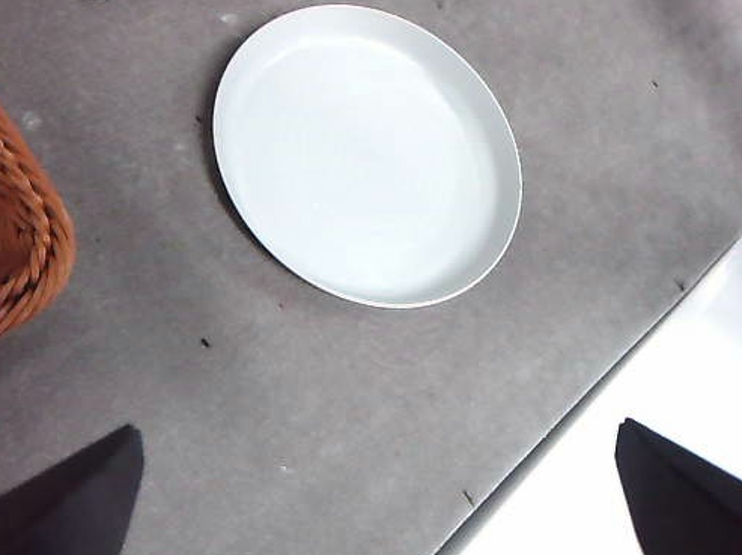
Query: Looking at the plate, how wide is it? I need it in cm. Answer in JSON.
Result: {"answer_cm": 18.7}
